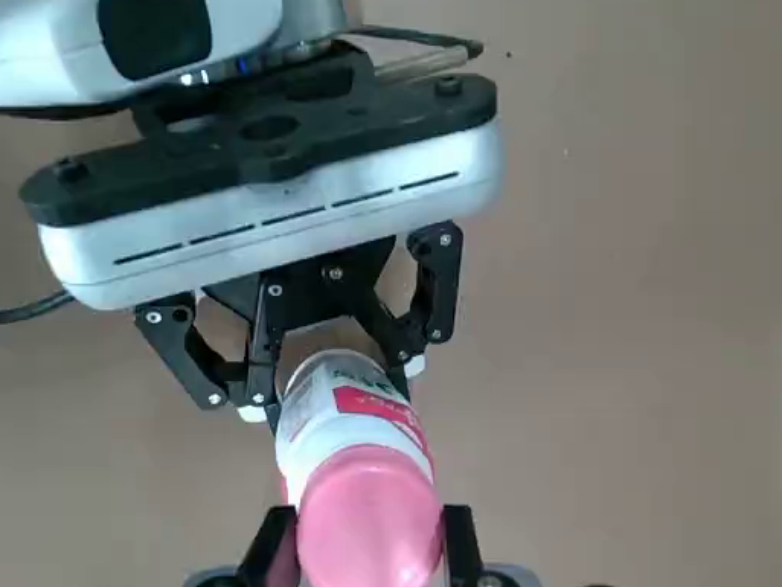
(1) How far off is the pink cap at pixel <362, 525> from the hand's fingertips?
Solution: 0.5 in
